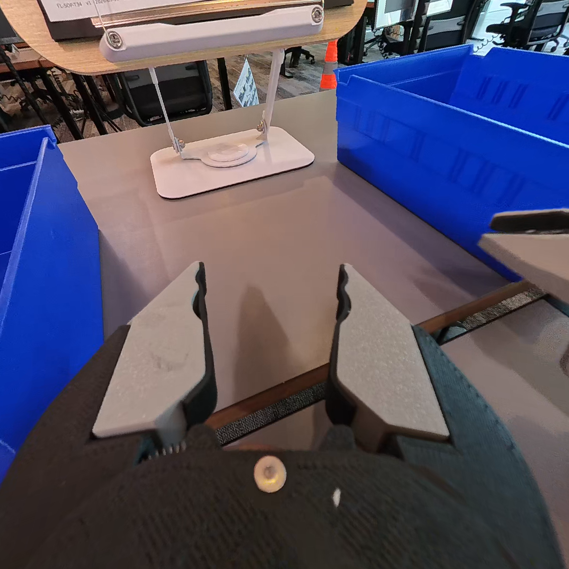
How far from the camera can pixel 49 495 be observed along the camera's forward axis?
4.8 centimetres

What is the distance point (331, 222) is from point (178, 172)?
240mm

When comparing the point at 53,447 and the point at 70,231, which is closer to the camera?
the point at 53,447

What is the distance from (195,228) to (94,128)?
133.60 inches

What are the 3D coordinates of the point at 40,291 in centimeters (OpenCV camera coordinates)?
(-12.0, 0.4, 12.6)

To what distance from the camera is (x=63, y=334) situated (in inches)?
5.39

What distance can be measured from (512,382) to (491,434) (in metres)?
0.154

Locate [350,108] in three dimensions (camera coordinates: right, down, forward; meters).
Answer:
(0.075, -0.206, 0.318)

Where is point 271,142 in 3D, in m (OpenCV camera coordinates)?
(-0.022, -0.230, 0.433)

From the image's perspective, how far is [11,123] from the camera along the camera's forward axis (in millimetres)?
2700

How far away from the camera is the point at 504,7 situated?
3.236 metres

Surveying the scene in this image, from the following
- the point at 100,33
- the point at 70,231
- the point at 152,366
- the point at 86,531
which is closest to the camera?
the point at 86,531

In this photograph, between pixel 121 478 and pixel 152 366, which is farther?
pixel 152 366

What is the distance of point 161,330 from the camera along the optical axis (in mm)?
85

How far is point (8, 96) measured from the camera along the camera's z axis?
9.903 feet

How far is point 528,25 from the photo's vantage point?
256.0 cm

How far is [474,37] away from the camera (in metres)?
3.652

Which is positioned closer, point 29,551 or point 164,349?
point 29,551

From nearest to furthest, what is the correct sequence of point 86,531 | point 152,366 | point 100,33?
point 86,531 < point 152,366 < point 100,33

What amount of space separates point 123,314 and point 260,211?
0.590 feet

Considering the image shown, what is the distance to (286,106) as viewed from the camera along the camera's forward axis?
0.557m

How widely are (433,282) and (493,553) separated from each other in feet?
0.711

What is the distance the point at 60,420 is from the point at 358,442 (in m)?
0.073
